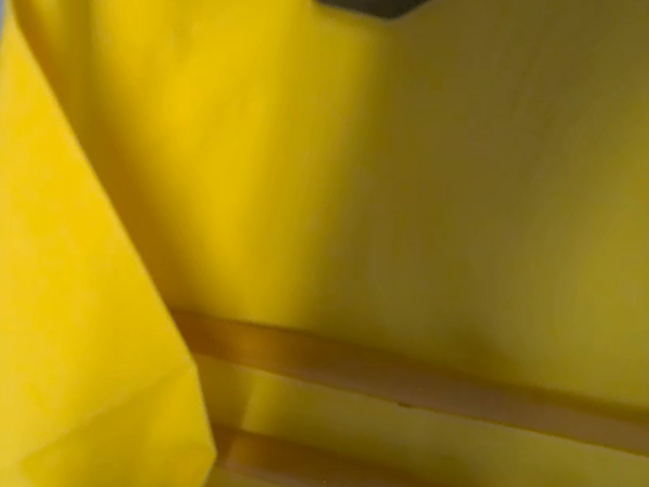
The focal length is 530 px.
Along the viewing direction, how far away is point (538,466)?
0.137 m.

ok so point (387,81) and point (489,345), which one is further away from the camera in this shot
Point (489,345).

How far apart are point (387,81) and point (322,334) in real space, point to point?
0.046 m.

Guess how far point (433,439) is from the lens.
0.126 m.

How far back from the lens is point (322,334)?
0.109 m.

